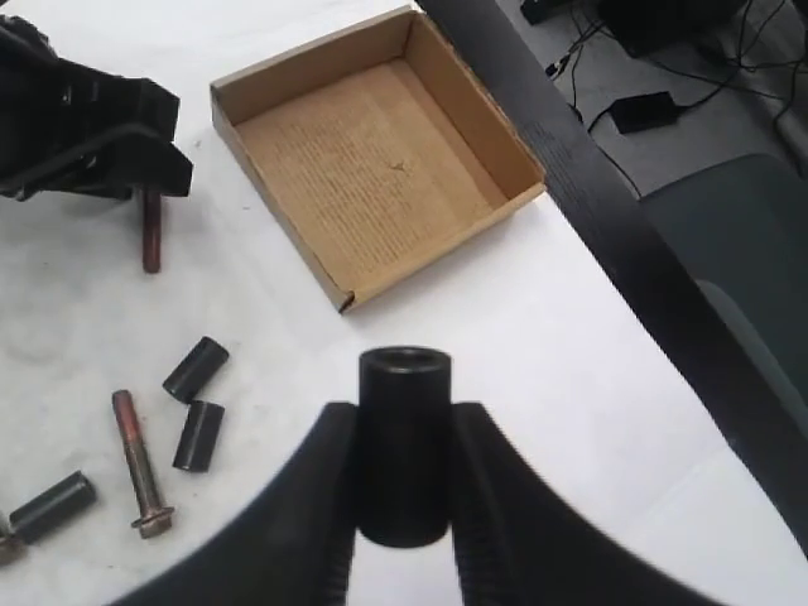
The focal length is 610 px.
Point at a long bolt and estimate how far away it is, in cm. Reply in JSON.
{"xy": [155, 516], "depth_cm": 30.1}
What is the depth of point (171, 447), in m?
0.328
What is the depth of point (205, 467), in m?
0.318
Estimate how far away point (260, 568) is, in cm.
6.6
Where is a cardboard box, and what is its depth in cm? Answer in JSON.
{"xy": [383, 157], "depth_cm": 42.1}
